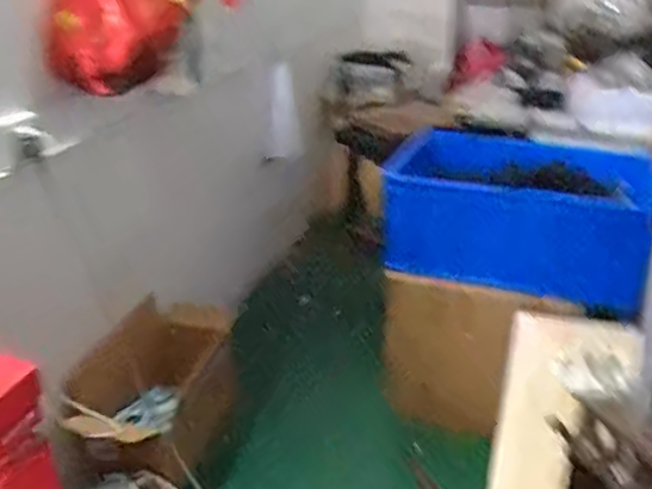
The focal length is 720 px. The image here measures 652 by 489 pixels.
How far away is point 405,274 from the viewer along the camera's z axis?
1.729m

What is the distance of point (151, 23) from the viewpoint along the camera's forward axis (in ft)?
4.347

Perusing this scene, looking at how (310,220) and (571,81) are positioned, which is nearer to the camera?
(571,81)

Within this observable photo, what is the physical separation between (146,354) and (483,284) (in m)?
0.797

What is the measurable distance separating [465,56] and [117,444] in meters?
1.993

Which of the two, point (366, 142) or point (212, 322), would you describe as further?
point (366, 142)

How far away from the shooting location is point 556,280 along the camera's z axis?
1609 mm

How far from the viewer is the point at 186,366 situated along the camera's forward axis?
1.709 metres

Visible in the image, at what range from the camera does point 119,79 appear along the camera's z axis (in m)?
1.483

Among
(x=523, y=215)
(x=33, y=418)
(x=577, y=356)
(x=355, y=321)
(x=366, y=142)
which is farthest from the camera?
(x=366, y=142)

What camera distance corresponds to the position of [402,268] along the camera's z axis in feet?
5.654

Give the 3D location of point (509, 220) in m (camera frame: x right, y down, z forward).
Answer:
(0.416, -0.055, 1.625)

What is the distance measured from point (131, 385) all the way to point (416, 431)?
66.9 centimetres

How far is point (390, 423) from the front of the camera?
168.9 cm

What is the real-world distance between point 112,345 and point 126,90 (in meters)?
0.565

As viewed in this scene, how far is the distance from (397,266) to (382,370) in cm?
27.0

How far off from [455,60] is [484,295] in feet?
4.458

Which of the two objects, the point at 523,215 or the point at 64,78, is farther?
the point at 523,215

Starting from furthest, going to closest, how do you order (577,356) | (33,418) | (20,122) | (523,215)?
(523,215)
(20,122)
(33,418)
(577,356)

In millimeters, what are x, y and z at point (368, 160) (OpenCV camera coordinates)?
(150, -293, 2517)

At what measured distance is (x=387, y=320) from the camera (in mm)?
1762

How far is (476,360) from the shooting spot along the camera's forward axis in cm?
169.8

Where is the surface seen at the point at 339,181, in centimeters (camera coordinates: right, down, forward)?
(4.8, -22.7, 261.6)
